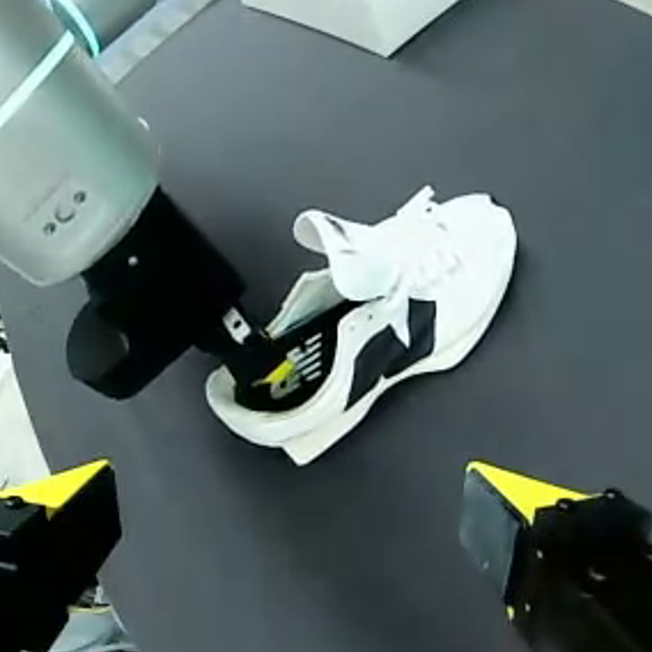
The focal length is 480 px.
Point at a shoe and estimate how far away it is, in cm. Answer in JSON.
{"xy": [402, 304], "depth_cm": 34.2}
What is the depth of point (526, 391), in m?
0.357
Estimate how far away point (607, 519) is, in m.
0.068
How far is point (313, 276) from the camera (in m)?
0.365
